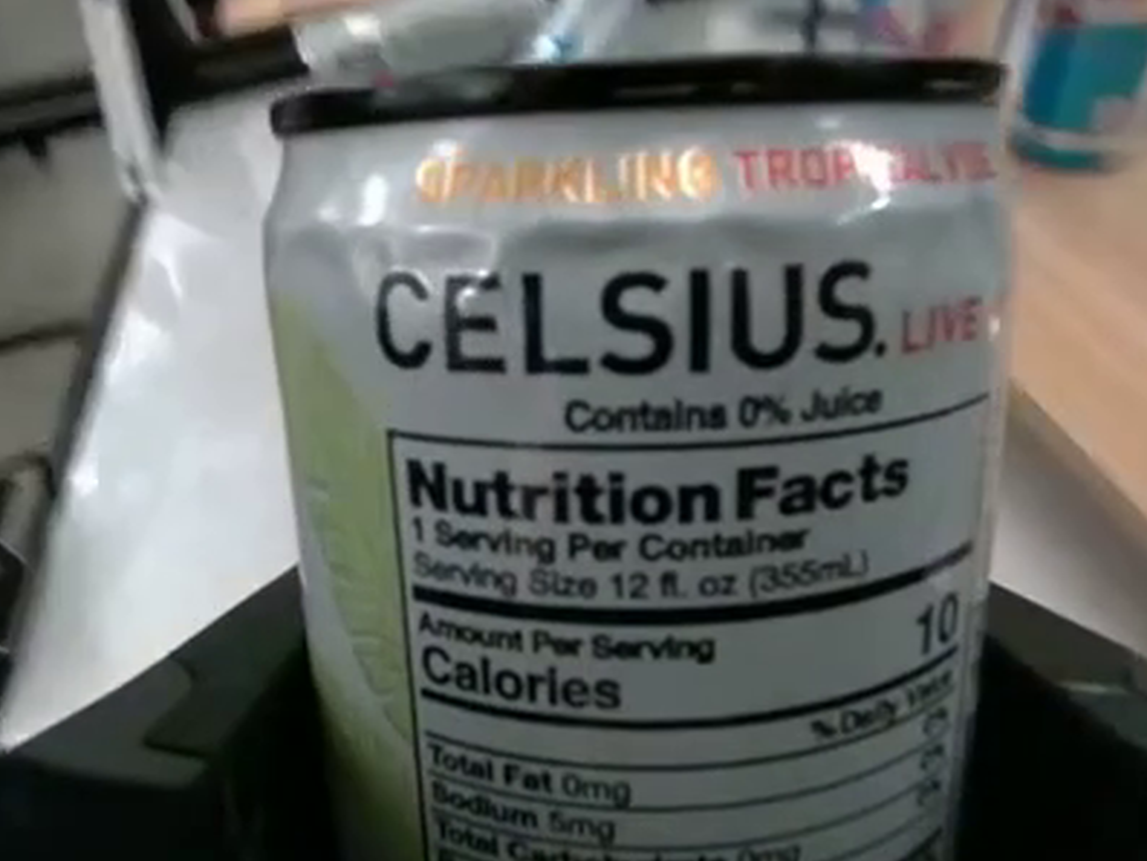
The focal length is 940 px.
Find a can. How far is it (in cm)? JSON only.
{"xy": [642, 270], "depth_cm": 5.4}
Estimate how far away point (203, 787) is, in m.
0.059
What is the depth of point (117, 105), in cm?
59.1
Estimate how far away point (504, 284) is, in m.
0.055
